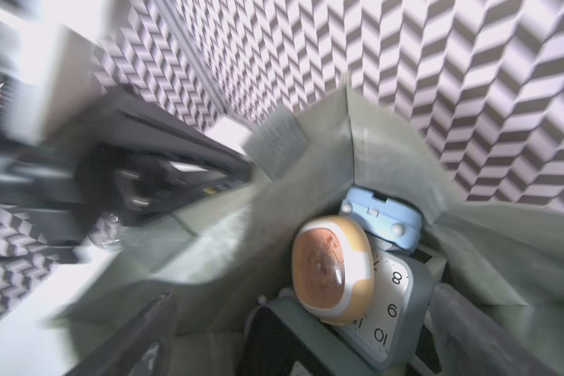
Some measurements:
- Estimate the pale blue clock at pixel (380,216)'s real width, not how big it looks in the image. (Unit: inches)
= 1.2
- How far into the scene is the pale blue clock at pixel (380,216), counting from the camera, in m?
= 0.196
